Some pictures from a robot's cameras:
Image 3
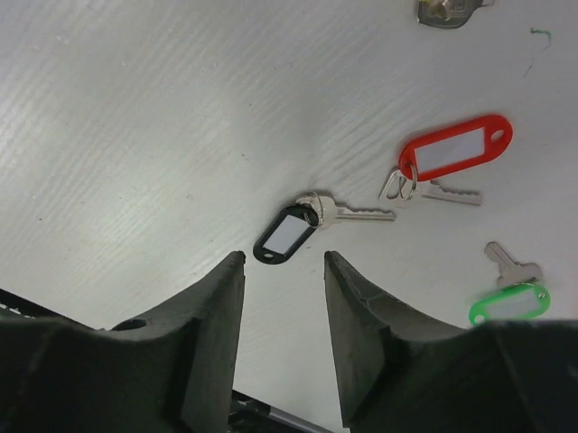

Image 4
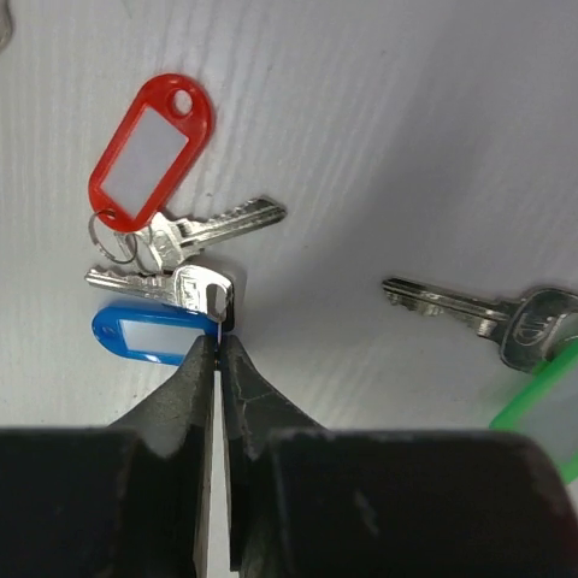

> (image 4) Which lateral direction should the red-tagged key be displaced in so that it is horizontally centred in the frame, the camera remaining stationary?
Right
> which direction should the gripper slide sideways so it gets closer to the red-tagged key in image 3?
Right
